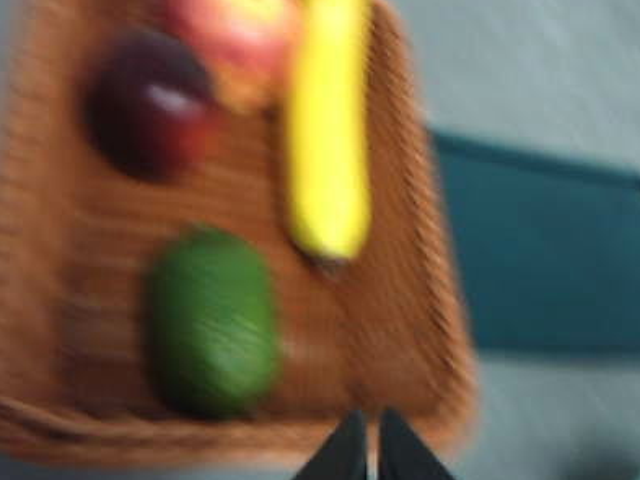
- distance from the point at <318, 300> to the point at <126, 135> (centimeters): 12
- line length the point at <425, 100> to the point at <337, 432> (centimeters): 42
- extra camera distance the point at <497, 127> compared to the point at <337, 432> (centimeters): 41
- distance camera to the point at <266, 85> (centimeters): 39
- direct distance the point at <266, 85>–the point at <497, 127> (centimeters): 20
